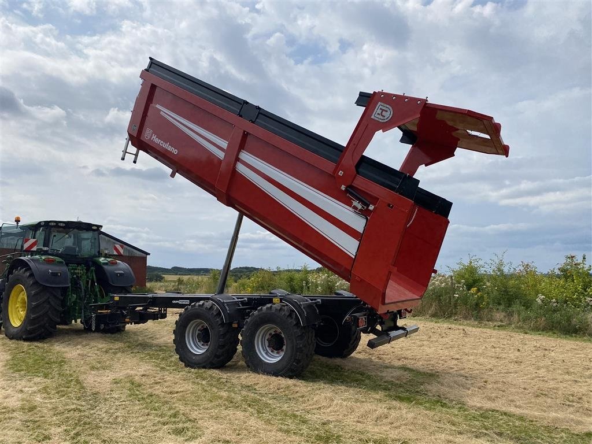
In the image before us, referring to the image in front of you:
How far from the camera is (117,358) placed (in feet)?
23.3

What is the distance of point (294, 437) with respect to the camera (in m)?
3.99

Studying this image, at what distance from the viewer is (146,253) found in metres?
24.9

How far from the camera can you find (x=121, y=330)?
9.62 metres

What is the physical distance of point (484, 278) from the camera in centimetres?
1330

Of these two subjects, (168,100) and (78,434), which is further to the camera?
(168,100)

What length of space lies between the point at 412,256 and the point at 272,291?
1.97 meters

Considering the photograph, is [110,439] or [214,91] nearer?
[110,439]

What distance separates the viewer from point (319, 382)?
19.2 ft

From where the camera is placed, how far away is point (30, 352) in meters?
7.53

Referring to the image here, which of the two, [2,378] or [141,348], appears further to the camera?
[141,348]

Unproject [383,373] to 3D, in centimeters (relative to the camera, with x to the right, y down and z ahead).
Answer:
(117, 203, 656)

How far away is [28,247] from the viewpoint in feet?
30.8

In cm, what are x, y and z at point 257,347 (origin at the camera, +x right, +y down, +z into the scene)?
(-48, 157, 613)

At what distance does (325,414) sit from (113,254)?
6986mm

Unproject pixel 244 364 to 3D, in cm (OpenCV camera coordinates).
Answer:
(-72, 199, 684)

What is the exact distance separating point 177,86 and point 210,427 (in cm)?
481

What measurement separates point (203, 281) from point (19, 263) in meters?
9.45

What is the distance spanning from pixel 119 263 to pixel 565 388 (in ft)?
26.6

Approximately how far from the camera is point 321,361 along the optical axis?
281 inches

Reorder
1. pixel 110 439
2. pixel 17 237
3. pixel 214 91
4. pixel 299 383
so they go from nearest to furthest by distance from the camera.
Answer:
pixel 110 439, pixel 299 383, pixel 214 91, pixel 17 237

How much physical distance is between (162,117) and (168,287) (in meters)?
16.6

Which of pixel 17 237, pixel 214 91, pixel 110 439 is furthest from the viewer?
pixel 17 237
